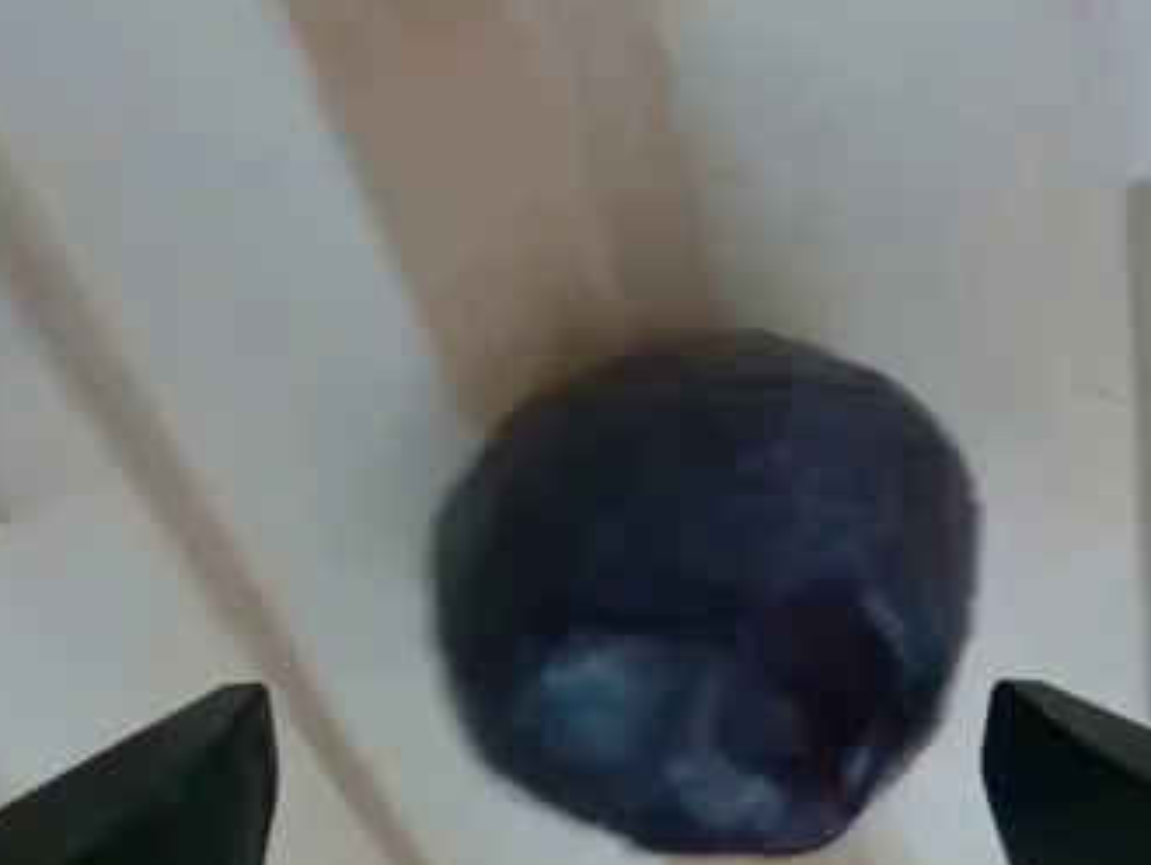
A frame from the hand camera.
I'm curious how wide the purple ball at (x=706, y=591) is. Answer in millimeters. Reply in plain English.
Around 58 mm, I'd say.
